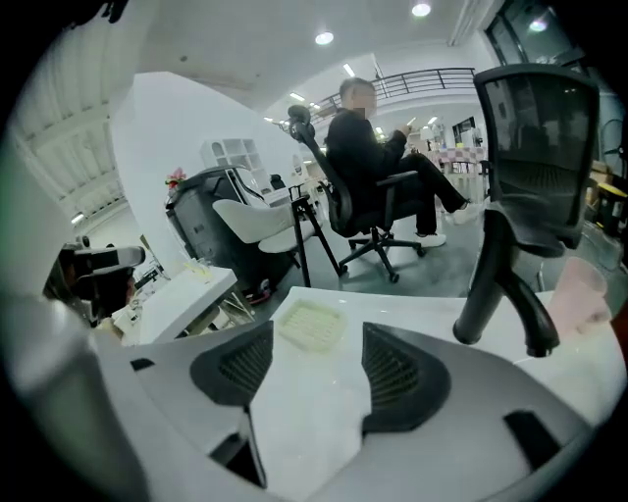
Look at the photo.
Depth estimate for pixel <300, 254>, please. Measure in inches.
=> 31.3
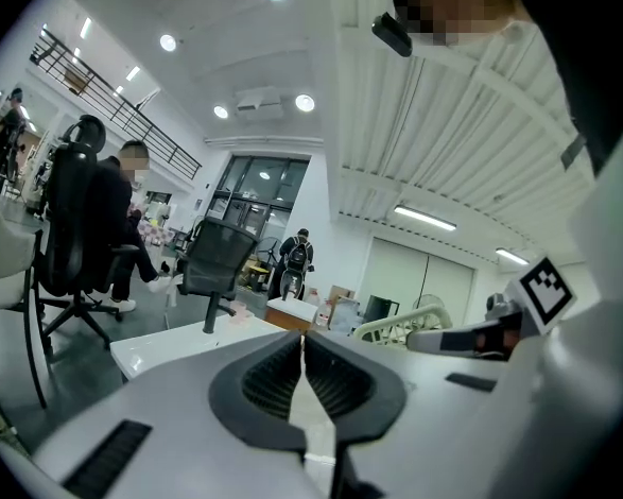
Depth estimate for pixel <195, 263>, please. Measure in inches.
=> 39.6
